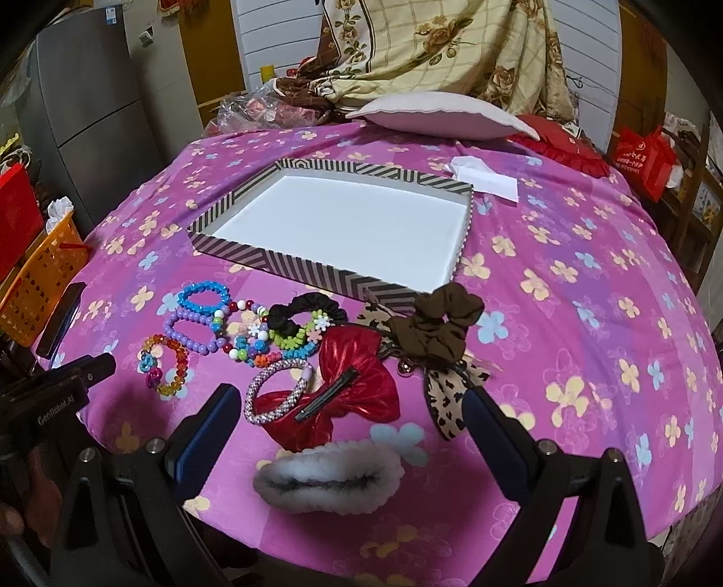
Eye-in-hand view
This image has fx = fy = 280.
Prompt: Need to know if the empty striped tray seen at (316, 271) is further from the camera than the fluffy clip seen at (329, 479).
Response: Yes.

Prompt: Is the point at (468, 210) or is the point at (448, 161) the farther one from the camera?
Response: The point at (448, 161).

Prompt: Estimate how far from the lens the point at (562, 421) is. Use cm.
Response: Approx. 16.3 cm.

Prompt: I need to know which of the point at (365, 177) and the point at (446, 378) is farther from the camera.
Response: The point at (365, 177).

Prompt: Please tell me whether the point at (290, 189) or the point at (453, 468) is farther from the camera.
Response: The point at (290, 189).

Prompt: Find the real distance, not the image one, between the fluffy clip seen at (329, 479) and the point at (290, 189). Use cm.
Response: Approx. 41.5 cm.

